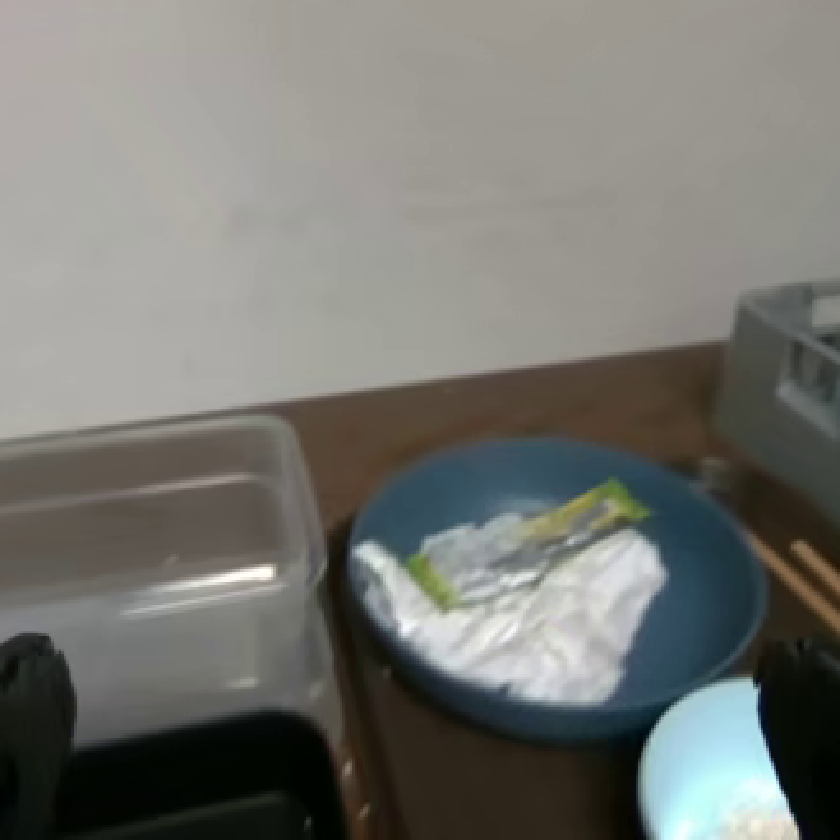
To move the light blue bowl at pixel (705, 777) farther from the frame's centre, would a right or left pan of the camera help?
left
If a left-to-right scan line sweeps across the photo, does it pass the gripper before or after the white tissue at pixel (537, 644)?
before
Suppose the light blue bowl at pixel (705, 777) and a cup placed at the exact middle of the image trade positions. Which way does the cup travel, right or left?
right
